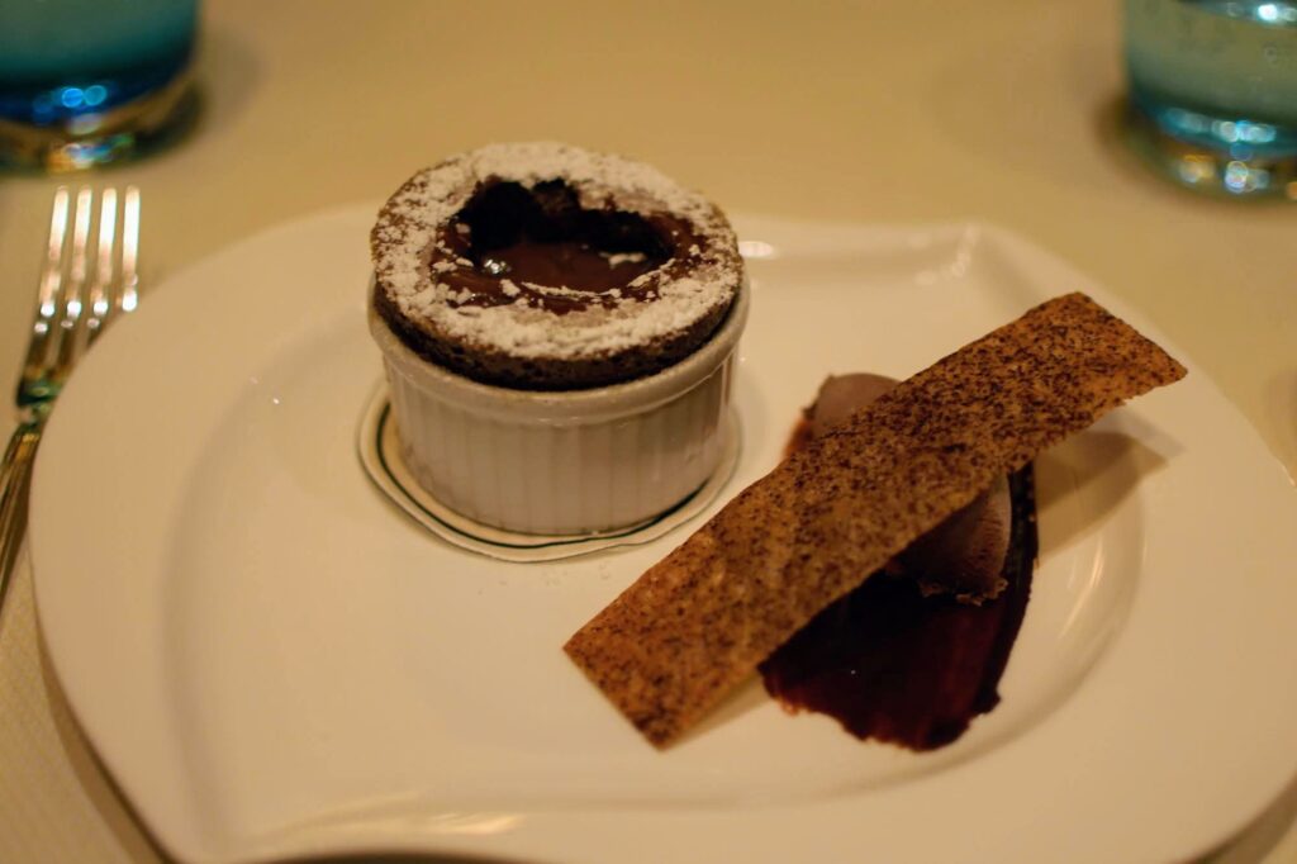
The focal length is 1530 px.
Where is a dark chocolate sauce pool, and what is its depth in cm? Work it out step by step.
Position in the image: (910, 650)
Edges: (790, 710), (1034, 564)
Apparent span = √((1034 - 790)² + (710 - 564)²) = 284 px
Physical span ≈ 5.6 cm
Distance from the camera = focal length · physical span / apparent span = 1530 · 5.6 / 284 = 30.2 cm
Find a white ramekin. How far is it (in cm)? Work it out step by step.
Position in the image: (561, 438)
Edges: (400, 444), (720, 431)
Apparent span = √((720 - 400)² + (444 - 431)²) = 320 px
Physical span ≈ 6.7 cm
Distance from the camera = focal length · physical span / apparent span = 1530 · 6.7 / 320 = 32.0 cm
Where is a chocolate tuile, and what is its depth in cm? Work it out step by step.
Position in the image: (855, 506)
Edges: (601, 688), (1120, 319)
Apparent span = √((1120 - 601)² + (688 - 319)²) = 637 px
Physical span ≈ 12.5 cm
Distance from the camera = focal length · physical span / apparent span = 1530 · 12.5 / 637 = 30.0 cm
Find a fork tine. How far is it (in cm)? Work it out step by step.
Position in the image: (48, 286)
Edges: (34, 376), (65, 185)
Apparent span = √((65 - 34)² + (376 - 185)²) = 193 px
Physical span ≈ 4.7 cm
Distance from the camera = focal length · physical span / apparent span = 1530 · 4.7 / 193 = 37.3 cm
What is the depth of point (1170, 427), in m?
0.337
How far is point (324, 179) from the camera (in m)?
0.460
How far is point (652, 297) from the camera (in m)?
0.312
